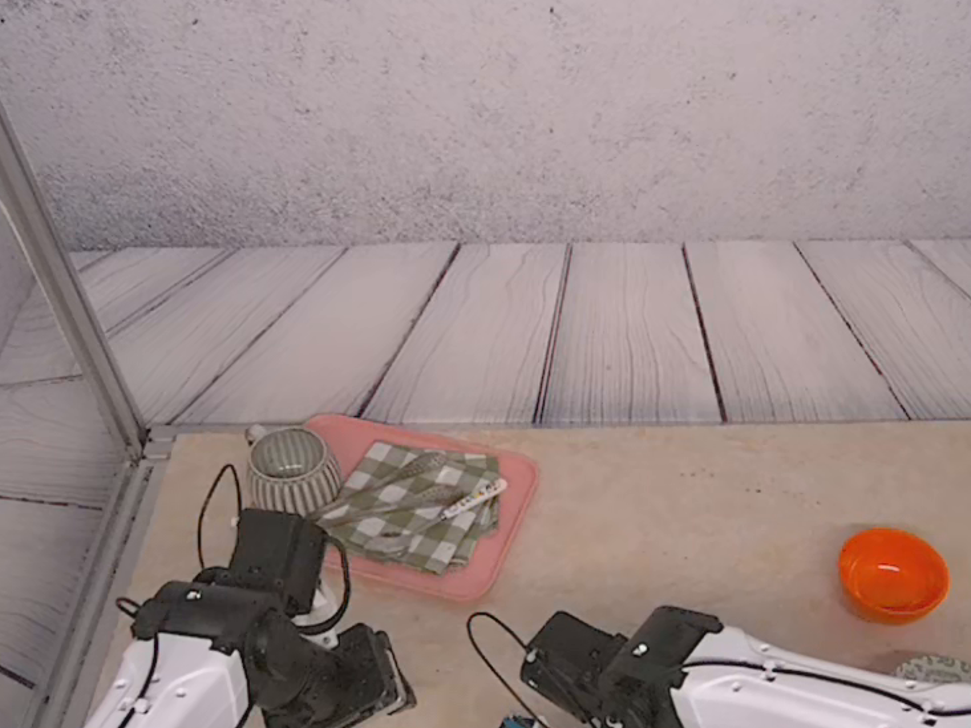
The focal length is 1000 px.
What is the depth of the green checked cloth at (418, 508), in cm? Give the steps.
Edge pixels: (339, 500), (497, 516)
Real size: about 18.0 cm
Size in pixels = sqrt((497 - 339)^2 + (516 - 500)^2) = 159 px
Depth = focal length * real size / size in pixels = 1000 * 18.0 / 159 = 113.2 cm
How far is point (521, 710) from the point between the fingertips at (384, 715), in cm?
12.7
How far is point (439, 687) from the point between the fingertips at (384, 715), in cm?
17.0
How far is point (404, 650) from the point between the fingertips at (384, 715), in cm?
20.4
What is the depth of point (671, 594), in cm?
108.1
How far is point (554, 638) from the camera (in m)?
0.721
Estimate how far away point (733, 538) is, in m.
1.138
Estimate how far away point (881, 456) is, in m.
1.224
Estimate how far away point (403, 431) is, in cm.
126.7
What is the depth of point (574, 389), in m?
1.236
